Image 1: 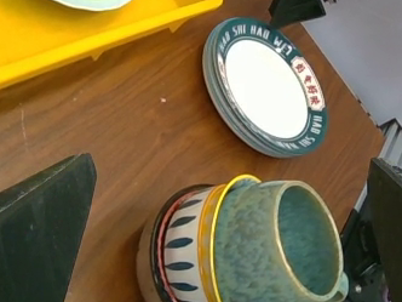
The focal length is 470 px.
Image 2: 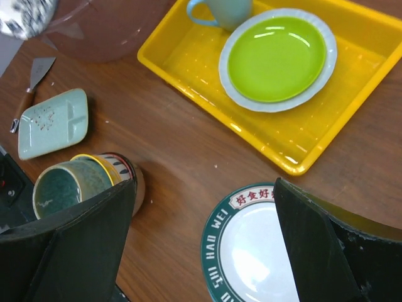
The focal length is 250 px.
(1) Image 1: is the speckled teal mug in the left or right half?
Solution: right
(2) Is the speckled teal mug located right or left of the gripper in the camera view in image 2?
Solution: left
